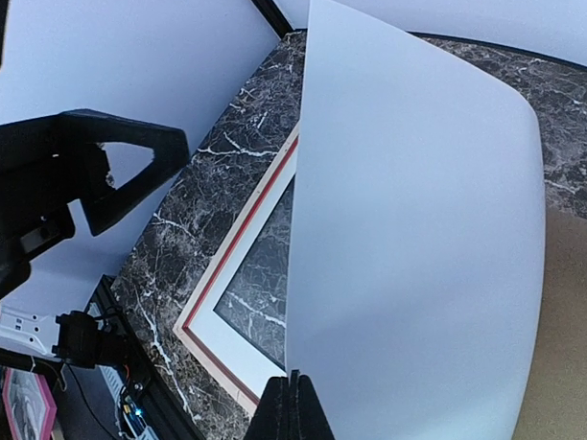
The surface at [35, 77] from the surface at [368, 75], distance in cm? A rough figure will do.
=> About 58 cm
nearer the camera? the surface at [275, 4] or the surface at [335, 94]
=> The surface at [335, 94]
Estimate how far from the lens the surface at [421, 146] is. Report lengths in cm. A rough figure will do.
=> About 14 cm
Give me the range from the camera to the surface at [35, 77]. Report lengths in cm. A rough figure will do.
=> About 41 cm
